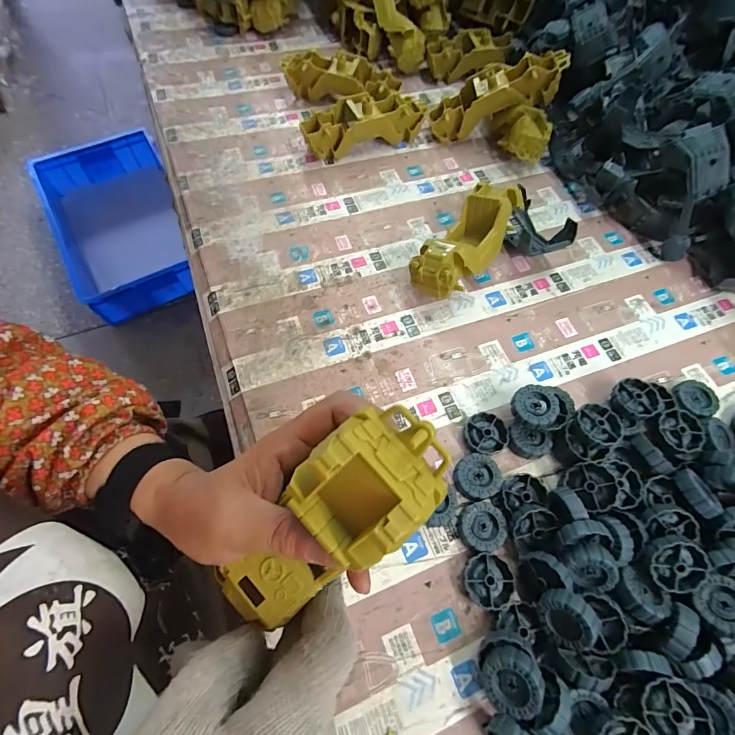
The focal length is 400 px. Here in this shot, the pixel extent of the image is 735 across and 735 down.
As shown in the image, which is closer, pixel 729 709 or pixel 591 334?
pixel 729 709

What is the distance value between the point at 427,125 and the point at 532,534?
1.835 ft

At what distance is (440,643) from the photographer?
30.1 cm

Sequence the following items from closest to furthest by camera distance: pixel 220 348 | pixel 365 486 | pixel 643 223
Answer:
pixel 365 486, pixel 220 348, pixel 643 223

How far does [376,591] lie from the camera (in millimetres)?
314

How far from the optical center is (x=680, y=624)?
27.9 centimetres

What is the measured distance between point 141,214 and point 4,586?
150.2 centimetres

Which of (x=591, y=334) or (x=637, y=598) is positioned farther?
(x=591, y=334)

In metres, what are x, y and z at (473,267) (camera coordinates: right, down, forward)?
(0.111, -0.105, 0.419)

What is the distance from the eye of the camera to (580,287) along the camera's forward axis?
463 mm

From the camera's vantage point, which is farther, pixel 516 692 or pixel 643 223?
pixel 643 223

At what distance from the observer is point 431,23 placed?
2.110 ft

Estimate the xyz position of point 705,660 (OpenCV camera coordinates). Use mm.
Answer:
(235, 204, 277)

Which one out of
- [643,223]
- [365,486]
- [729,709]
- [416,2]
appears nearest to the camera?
[365,486]

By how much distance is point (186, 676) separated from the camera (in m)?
0.189

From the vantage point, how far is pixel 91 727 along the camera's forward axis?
0.677 ft

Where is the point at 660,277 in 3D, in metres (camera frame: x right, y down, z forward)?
(0.350, -0.107, 0.476)

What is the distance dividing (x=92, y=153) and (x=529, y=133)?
1551mm

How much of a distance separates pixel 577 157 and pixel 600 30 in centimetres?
15.8

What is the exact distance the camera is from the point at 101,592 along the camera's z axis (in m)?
0.233

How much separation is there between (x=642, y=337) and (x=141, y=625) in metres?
0.517

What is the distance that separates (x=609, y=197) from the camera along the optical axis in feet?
1.647

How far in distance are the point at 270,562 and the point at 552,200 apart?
0.542 metres
